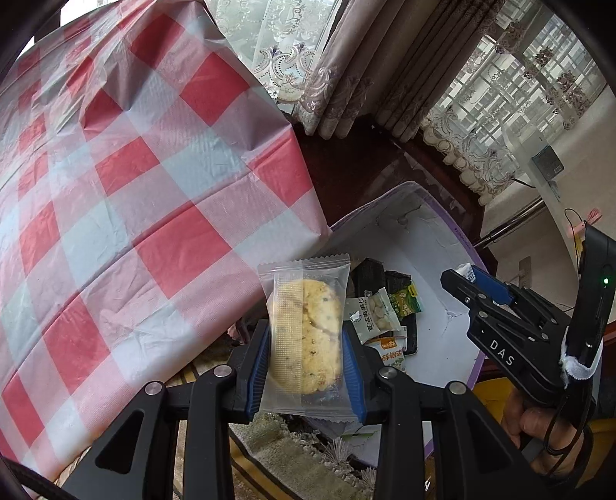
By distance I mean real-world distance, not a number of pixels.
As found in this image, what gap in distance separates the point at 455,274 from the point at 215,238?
0.629 ft

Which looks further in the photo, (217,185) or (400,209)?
(400,209)

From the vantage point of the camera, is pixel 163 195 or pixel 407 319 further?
pixel 407 319

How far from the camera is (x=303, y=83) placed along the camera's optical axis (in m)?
0.88

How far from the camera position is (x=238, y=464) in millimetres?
87

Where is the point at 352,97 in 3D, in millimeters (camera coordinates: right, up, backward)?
(212, 741, -839)

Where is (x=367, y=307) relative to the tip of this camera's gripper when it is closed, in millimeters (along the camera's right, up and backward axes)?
(80, -17, -156)

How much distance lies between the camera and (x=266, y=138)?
0.604ft

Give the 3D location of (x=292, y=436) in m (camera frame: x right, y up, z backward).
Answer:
(-0.007, -0.106, -0.121)

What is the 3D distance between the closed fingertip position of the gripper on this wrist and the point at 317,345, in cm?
2.6

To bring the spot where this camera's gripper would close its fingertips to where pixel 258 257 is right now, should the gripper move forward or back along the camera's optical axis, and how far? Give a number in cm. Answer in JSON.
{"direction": "forward", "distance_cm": 3.1}

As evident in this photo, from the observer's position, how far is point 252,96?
0.16 m

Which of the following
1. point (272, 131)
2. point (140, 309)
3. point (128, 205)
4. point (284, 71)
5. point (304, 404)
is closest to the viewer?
point (304, 404)

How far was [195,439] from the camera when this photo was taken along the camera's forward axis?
0.04m

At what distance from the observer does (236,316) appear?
147 millimetres

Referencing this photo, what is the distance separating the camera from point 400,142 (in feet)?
4.84

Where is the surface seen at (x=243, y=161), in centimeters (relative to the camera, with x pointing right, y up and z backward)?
(-5.2, 9.0, -18.5)

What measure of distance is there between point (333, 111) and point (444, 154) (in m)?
0.93

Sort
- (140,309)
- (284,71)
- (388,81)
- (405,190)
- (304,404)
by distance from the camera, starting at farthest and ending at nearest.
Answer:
(388,81) > (284,71) > (405,190) > (140,309) > (304,404)

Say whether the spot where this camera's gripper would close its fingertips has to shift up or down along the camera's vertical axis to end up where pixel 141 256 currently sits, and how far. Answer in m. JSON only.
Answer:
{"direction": "up", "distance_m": 0.042}

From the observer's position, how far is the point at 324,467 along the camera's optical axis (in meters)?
0.10

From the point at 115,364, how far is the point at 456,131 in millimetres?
1757

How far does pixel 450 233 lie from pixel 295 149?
0.874 ft

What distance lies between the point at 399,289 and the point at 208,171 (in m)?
0.30

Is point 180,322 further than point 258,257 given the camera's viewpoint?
No

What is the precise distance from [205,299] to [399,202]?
1.012 ft

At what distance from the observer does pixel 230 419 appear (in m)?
0.06
